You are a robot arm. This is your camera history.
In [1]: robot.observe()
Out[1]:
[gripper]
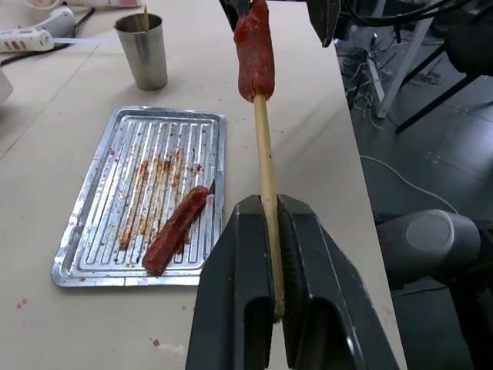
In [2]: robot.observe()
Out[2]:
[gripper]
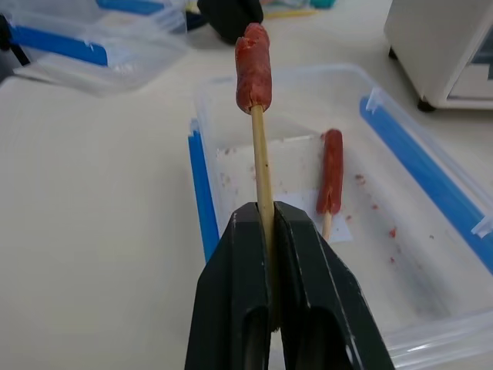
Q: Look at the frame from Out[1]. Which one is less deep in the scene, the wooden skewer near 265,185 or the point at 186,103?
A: The wooden skewer near 265,185
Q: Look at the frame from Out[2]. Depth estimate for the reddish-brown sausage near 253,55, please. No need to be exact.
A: 0.14 meters
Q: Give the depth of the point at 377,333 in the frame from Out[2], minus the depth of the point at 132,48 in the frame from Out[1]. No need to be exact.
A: -0.33 meters
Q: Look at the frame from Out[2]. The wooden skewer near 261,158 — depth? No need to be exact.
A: 0.10 meters
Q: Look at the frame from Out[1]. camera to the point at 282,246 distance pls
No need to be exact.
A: 0.08 meters
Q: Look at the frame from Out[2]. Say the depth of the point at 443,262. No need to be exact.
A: 0.19 meters
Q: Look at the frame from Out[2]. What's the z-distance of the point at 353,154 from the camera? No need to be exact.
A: 0.26 meters
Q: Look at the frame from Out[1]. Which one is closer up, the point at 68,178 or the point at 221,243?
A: The point at 221,243
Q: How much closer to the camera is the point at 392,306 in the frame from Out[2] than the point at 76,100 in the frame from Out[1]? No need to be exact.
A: 0.24 meters
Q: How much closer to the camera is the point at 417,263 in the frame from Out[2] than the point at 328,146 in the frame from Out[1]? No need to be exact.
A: 0.16 meters
